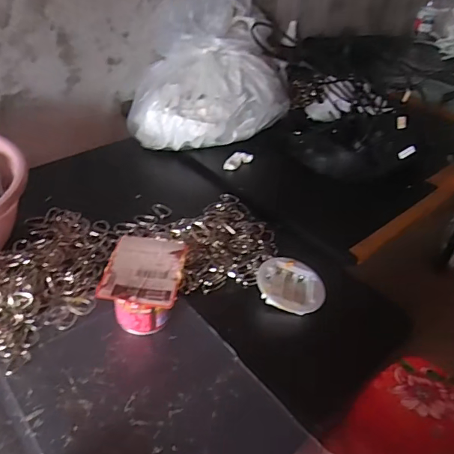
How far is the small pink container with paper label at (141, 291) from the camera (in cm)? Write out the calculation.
Edges: (165, 239), (126, 332)
Physical size ≈ 11.6 cm
Apparent size = √((165 - 126)² + (332 - 239)²) = 101 px
Focal length ≈ 450 px
Distance = focal length · physical size / apparent size = 450 · 11.6 / 101 = 51.7 cm
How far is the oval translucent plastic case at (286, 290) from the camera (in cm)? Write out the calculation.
Edges: (257, 286), (324, 286)
Physical size ≈ 8.6 cm
Apparent size = 324 - 257 = 67 px
Distance = focal length · physical size / apparent size = 450 · 8.6 / 67 = 57.8 cm
